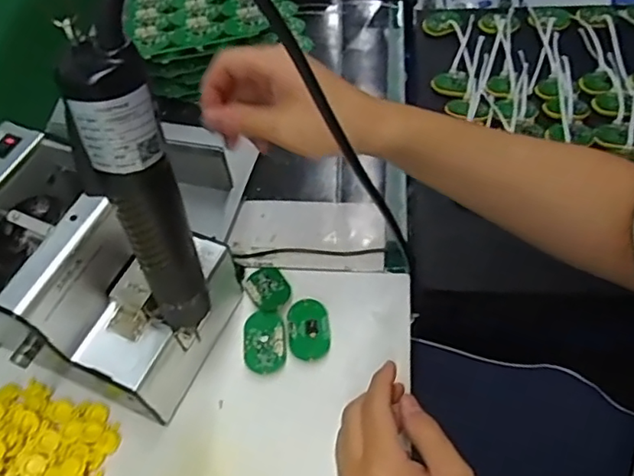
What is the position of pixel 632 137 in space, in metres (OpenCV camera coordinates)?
(0.376, -0.120, 0.694)

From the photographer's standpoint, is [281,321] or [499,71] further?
[499,71]

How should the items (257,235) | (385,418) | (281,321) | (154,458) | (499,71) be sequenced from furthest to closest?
1. (499,71)
2. (257,235)
3. (281,321)
4. (154,458)
5. (385,418)

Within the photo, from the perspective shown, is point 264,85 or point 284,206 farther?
point 284,206

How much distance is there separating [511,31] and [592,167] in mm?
451

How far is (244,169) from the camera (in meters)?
0.559

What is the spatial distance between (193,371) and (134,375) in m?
0.072

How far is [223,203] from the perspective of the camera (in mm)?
551

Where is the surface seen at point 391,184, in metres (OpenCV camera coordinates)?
(0.071, -0.052, 0.556)

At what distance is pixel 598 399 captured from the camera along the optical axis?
22.67 inches

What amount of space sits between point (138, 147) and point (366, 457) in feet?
0.752

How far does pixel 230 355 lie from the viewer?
18.33 inches

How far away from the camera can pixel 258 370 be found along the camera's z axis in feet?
1.497

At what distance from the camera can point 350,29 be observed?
698 millimetres

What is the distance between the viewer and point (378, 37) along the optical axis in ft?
2.284

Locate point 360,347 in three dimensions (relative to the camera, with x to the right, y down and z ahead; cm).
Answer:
(3.5, 8.7, 46.4)

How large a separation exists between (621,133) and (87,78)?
64.7cm

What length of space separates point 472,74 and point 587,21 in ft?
0.639

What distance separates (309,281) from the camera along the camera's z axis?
50.1 centimetres

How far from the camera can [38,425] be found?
1.434ft

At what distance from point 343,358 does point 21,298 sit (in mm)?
234

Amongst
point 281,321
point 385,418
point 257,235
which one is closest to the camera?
point 385,418

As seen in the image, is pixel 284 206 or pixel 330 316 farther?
pixel 284 206
